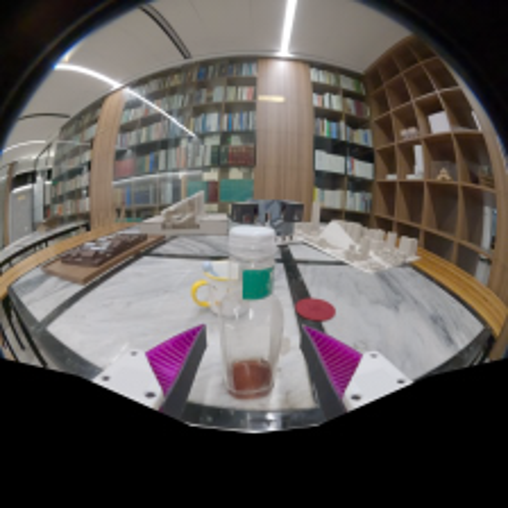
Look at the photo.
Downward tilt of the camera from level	17 deg
